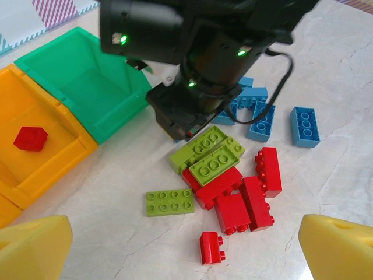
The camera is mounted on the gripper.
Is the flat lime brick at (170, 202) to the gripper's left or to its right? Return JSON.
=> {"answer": "left"}
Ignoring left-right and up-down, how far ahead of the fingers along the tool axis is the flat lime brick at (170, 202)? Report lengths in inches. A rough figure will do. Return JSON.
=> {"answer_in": 7}
